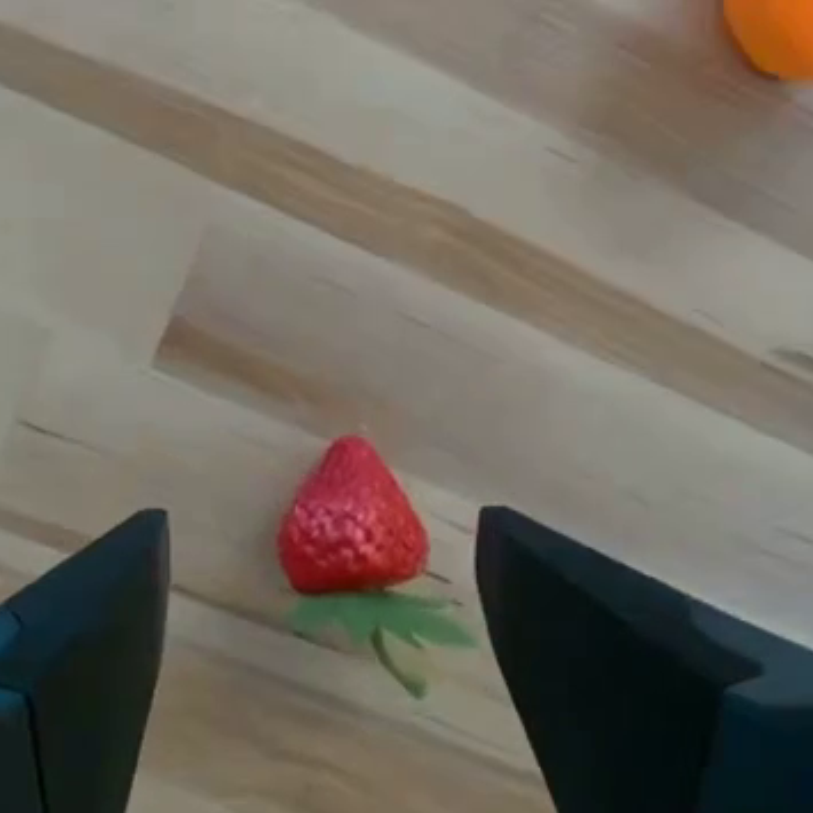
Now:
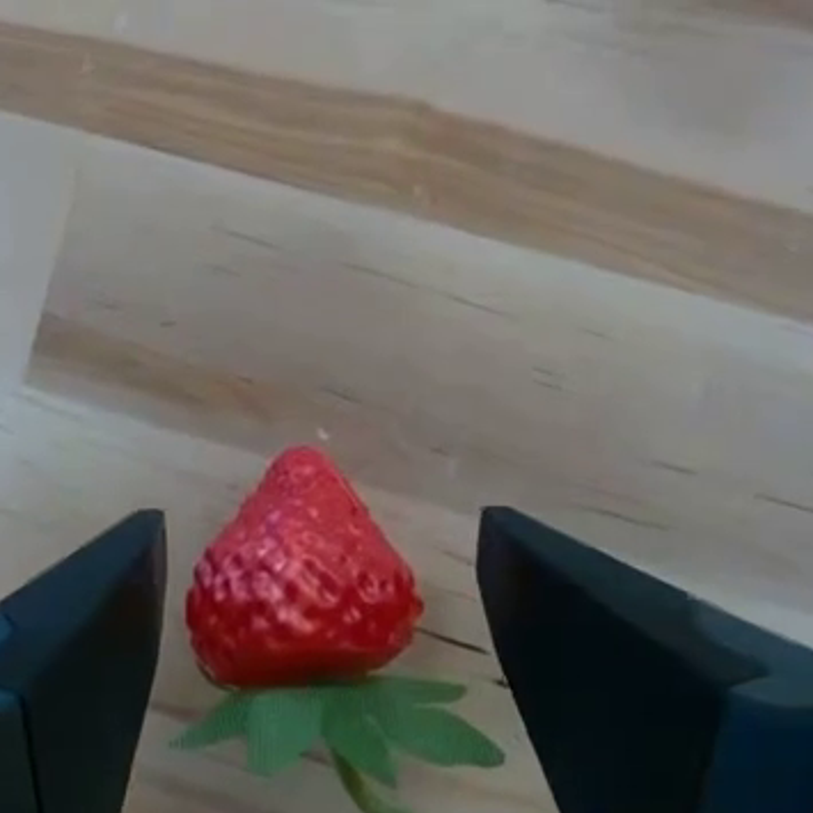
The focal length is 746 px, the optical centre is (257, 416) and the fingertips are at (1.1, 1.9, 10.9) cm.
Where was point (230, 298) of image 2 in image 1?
[308, 322]
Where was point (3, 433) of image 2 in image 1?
[129, 401]
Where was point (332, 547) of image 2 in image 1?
[389, 508]
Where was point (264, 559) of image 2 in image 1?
[349, 512]
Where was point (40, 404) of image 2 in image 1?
[160, 382]
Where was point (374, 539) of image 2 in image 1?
[405, 504]
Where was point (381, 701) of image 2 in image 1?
[403, 606]
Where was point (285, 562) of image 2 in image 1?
[364, 515]
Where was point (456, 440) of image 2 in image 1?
[454, 442]
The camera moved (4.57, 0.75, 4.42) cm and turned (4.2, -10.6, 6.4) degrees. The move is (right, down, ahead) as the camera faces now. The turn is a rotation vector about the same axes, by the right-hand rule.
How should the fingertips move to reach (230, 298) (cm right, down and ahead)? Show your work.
In image 1: (308, 322)
Lens distortion: small
Without the rotation = (308, 322) rotated by (-4.2, 10.6, -6.4) degrees = (441, 362)
Parallax in x = 441 - 230 = 211 px
Pixels from centre = 441 - 257 = 184 px
Depth = (focal length * move right - pixels from centre * move ahead) / parallax = (746 * 4.57 - 184 * 4.42) / 211 = (3409.22 - 813.28) / 211 = 2595.94 / 211 = 12.3 cm
Right of the camera = (x - centre x) * depth / focal length = (230 - 257) * 12.3 / 746 = -0.4 cm
Down from the camera = (y - centre y) * depth / focal length = (298 - 416) * 12.3 / 746 = -1.9 cm
From the fingertips = (right, down, depth) - fingertips = (-0.4, -1.9, 12.3) - (1.1, 1.9, 10.9) = (-1.5, -3.8, 1.4) cm
Is that point where the fingertips would close? no
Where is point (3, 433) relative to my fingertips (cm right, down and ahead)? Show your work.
In image 1: (129, 401)
Lens distortion: small
Without the rotation = (129, 401) rotated by (-4.2, 10.6, -6.4) degrees = (270, 462)
Parallax in x = 270 - 3 = 267 px
Pixels from centre = 270 - 257 = 13 px
Depth = (focal length * move right - pixels from centre * move ahead) / parallax = (746 * 4.57 - 13 * 4.42) / 267 = (3409.22 - 57.46) / 267 = 3351.76 / 267 = 12.6 cm
Right of the camera = (x - centre x) * depth / focal length = (3 - 257) * 12.6 / 746 = -4.3 cm
Down from the camera = (y - centre y) * depth / focal length = (433 - 416) * 12.6 / 746 = 0.3 cm
From the fingertips = (right, down, depth) - fingertips = (-4.3, 0.3, 12.6) - (1.1, 1.9, 10.9) = (-5.4, -1.6, 1.7) cm
Is that point where the fingertips would close? no
